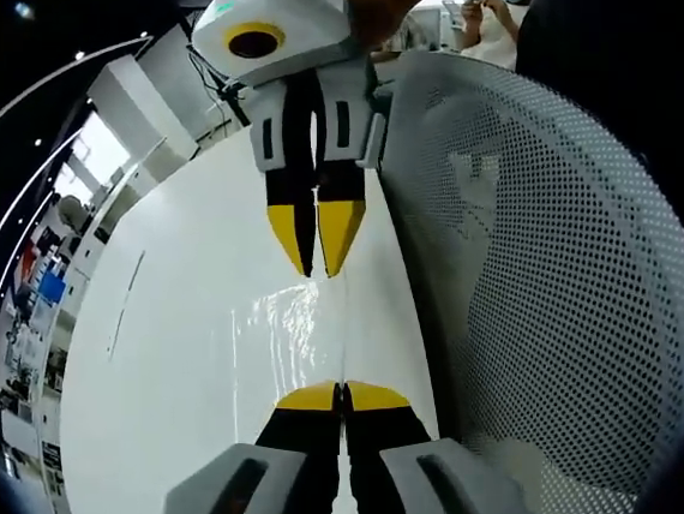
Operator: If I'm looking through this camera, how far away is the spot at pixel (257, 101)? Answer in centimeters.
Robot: 13.5 centimeters
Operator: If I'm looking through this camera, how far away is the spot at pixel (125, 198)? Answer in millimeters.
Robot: 2063 millimeters
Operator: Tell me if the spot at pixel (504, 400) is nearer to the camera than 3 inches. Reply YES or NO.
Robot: NO
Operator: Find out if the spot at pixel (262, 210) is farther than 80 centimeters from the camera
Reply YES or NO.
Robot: NO
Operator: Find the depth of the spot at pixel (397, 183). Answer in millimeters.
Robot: 285 millimeters
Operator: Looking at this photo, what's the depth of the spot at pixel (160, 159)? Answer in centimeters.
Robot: 285.5 centimeters
